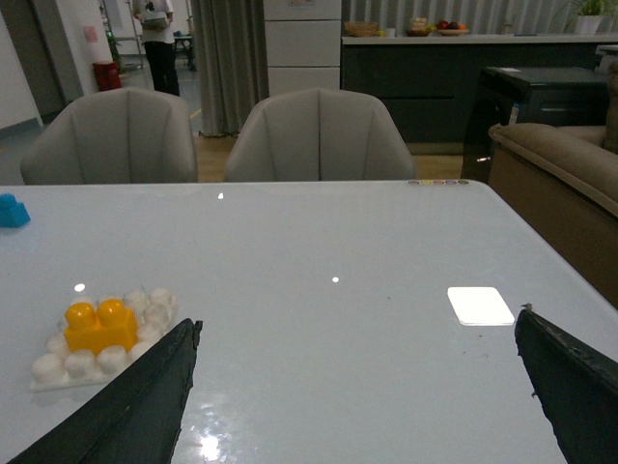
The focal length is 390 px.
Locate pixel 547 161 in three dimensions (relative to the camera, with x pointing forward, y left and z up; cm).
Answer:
(120.3, -75.2, 23.6)

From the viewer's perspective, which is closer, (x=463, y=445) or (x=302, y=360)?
(x=463, y=445)

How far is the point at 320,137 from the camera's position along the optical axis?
37.12 inches

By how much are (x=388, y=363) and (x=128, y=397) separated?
391 millimetres

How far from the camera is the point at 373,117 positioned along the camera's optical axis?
3.104ft

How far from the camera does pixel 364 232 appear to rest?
68.4cm

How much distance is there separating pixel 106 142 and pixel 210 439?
897 millimetres

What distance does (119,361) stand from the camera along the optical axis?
0.396 metres

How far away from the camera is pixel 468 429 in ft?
1.170

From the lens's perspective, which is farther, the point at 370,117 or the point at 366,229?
the point at 370,117

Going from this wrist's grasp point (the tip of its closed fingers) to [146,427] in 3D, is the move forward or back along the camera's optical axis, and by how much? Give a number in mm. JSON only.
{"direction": "back", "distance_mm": 25}

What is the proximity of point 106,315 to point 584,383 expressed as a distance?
43.2 cm

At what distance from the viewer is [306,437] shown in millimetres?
353

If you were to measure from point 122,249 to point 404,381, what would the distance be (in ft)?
1.647

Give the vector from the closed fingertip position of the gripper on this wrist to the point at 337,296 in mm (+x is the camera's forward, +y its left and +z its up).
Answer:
(430, -31, -60)

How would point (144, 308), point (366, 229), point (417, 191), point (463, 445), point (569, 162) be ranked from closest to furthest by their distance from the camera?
point (463, 445) < point (144, 308) < point (366, 229) < point (417, 191) < point (569, 162)

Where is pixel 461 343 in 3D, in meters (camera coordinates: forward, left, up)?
(0.450, -0.178, -0.126)

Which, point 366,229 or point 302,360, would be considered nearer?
point 302,360

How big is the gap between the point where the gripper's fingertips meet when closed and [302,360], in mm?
353

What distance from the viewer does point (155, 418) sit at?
79 millimetres

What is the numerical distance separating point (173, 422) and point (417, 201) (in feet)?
2.493

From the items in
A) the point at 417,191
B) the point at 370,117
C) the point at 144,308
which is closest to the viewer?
the point at 144,308

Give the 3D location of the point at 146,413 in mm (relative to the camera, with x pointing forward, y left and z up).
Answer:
(75, 32, -35)

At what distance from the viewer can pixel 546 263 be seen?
0.590 metres

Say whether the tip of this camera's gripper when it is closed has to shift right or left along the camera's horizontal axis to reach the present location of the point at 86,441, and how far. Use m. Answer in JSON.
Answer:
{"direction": "left", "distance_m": 0.044}

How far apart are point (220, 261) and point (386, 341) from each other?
0.962ft

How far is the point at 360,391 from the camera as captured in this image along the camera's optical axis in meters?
0.397
